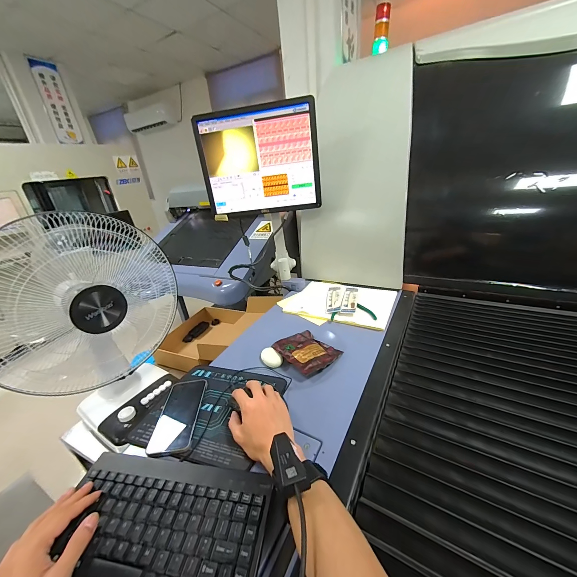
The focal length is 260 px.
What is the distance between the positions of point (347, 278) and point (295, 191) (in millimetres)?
355

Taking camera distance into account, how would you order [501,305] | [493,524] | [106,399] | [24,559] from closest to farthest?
1. [24,559]
2. [493,524]
3. [501,305]
4. [106,399]

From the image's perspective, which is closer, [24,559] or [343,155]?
[24,559]

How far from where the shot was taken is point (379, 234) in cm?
88.4

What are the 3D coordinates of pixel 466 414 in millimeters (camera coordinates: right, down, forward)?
(327, 230, 479)

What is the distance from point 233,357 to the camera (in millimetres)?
674

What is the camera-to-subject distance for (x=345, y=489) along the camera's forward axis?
371mm

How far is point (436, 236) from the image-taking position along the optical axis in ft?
5.068

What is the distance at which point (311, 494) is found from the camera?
29.5cm

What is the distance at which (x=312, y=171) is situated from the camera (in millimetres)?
823

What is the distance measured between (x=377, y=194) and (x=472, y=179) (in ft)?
2.911

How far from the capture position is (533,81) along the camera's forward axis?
1.034m

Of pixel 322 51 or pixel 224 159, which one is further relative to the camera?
pixel 322 51

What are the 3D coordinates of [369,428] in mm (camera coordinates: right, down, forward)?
(140, 242, 451)

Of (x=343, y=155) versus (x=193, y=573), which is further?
(x=343, y=155)

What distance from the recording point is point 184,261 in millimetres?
1850

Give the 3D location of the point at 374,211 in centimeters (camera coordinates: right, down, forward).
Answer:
(28.8, -25.9, 87.8)

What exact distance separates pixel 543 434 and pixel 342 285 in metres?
0.628

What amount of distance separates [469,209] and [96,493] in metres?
1.810

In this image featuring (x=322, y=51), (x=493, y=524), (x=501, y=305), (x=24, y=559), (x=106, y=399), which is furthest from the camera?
(x=322, y=51)

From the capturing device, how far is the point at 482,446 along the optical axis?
431 mm

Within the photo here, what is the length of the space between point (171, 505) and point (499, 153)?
67.94 inches

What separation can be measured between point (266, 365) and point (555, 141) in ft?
4.793
